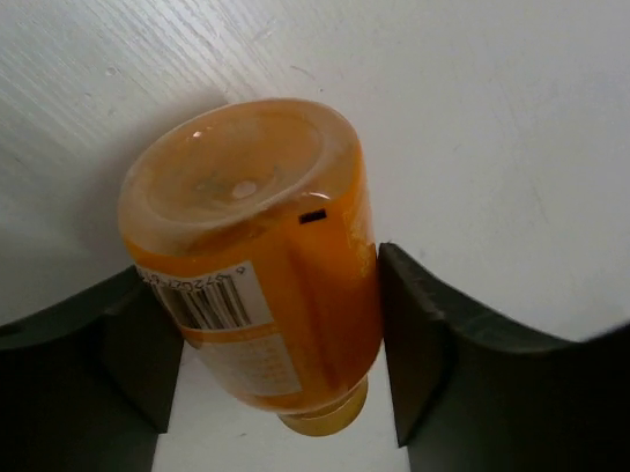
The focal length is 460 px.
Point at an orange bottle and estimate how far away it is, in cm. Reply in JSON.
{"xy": [245, 223], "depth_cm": 9.6}
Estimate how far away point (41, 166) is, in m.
0.131
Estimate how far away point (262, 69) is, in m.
0.157
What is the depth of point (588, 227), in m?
0.308
